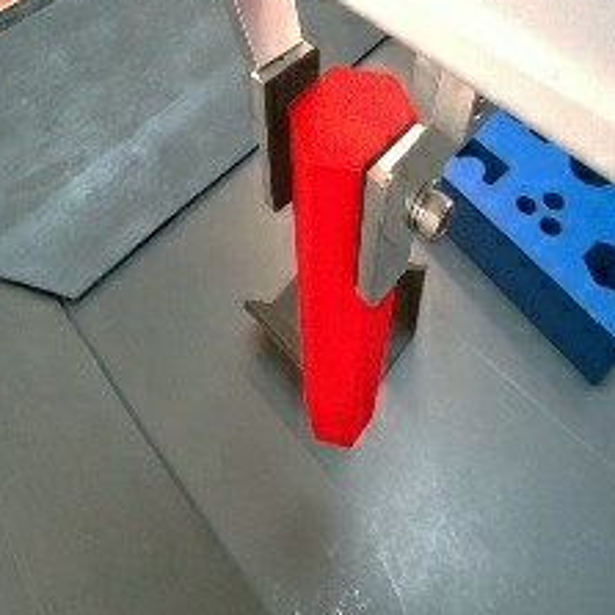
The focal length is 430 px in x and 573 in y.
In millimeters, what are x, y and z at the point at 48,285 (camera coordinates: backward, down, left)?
(-439, -17, 264)

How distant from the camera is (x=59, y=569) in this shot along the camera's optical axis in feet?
0.841

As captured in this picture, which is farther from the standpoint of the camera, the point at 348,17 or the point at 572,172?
the point at 348,17

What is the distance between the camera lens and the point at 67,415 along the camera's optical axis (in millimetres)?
341

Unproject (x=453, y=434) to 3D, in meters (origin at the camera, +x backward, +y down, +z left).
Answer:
(-0.361, 0.081, -0.124)

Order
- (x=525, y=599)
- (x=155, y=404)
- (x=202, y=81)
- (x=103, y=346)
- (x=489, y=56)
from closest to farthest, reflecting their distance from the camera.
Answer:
(x=489, y=56), (x=525, y=599), (x=155, y=404), (x=103, y=346), (x=202, y=81)

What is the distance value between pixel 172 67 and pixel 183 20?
0.046 meters

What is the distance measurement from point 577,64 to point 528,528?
1.078 feet

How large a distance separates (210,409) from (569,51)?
362 millimetres

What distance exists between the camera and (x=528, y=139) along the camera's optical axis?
1.457ft

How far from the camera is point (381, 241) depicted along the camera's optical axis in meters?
0.121

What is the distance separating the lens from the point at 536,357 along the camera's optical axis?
0.388m

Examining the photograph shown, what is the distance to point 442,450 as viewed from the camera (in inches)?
13.97

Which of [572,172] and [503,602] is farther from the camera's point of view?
[572,172]

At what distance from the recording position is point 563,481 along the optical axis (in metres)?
0.336

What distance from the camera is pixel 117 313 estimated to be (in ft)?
1.458

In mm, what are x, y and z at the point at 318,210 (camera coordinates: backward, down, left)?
(-128, -21, -3)

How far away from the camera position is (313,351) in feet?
0.576

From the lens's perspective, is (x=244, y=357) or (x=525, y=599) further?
(x=244, y=357)

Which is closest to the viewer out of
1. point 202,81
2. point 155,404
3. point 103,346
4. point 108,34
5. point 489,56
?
point 489,56

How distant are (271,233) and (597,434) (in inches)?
13.35

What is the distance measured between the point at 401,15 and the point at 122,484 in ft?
1.054

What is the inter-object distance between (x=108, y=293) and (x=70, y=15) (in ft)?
0.741
